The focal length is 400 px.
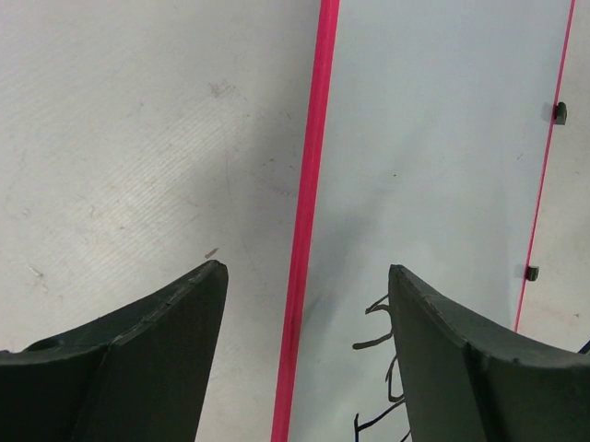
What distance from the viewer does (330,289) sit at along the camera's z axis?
17.4 cm

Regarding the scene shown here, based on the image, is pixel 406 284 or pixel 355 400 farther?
pixel 355 400

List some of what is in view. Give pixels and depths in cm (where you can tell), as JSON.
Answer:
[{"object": "table", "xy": [97, 138], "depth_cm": 30.3}, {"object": "whiteboard", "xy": [438, 138]}]

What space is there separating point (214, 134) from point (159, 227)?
8.5cm

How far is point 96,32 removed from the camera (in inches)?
11.60

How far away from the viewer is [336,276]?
17.6 centimetres

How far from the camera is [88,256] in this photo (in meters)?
0.310

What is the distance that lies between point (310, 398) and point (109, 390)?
0.400 feet

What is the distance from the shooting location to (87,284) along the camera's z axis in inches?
12.30

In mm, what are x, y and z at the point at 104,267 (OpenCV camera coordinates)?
(-146, 36, 314)

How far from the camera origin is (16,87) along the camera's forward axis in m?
0.289

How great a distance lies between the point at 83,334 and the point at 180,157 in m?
0.247

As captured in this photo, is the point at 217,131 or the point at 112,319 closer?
the point at 112,319

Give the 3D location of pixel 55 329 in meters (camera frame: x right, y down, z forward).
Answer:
(-0.182, 0.083, 0.312)

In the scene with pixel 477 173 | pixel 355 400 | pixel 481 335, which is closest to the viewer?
pixel 481 335

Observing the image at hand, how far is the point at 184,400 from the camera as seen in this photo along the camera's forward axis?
0.358 ft

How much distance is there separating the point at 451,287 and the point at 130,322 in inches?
8.69

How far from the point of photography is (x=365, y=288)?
19.1cm
